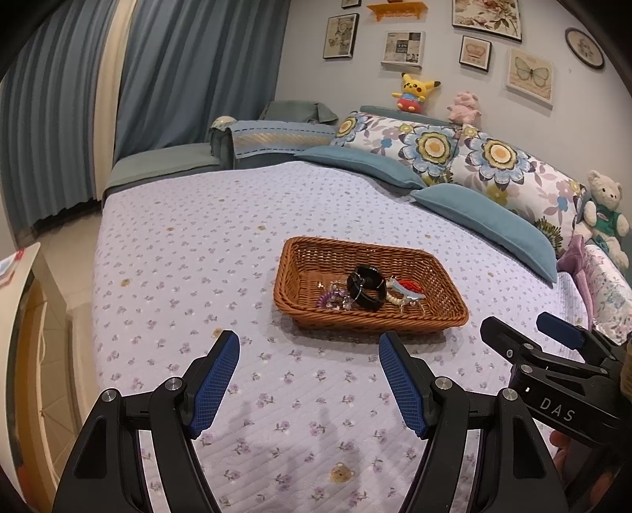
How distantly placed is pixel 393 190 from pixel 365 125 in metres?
0.540

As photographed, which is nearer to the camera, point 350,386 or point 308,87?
point 350,386

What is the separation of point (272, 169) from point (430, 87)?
1071mm

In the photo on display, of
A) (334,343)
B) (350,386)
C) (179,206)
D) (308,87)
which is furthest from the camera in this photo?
(308,87)

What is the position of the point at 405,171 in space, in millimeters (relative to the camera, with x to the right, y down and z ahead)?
(384, -404, 887)

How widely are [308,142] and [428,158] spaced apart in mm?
676

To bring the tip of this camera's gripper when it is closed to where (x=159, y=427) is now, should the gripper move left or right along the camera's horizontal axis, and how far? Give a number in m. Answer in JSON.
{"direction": "left", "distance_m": 0.040}

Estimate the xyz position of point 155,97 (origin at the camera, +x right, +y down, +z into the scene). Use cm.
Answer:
(-131.8, -146.5, 135.5)

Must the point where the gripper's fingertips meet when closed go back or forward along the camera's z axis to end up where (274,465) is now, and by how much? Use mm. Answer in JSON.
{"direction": "forward", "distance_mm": 45}

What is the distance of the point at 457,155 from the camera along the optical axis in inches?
35.04

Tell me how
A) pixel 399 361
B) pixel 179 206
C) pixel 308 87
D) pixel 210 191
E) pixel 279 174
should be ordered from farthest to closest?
pixel 308 87
pixel 279 174
pixel 210 191
pixel 179 206
pixel 399 361

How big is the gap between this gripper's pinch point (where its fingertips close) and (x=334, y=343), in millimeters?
209

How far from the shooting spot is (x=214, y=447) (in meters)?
0.179

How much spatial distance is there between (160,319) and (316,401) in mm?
243

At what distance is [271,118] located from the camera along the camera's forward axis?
1.943 meters

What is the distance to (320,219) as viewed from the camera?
2.144 feet

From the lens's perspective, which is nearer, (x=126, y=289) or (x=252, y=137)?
(x=126, y=289)

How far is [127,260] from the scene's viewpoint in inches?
15.50

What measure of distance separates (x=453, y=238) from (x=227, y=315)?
2.243 ft

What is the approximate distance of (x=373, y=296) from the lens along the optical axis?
1.264ft

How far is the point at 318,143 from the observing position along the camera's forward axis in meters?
1.313

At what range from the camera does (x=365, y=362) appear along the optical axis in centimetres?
30.3

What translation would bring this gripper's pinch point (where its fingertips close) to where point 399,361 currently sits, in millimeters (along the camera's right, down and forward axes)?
(36, 2, -42)

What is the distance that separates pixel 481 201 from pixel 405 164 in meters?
0.413

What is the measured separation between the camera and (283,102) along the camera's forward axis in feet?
6.112

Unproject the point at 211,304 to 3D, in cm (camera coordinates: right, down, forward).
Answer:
(-15.1, 5.3, 34.5)

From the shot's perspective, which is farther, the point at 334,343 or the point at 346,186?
the point at 346,186
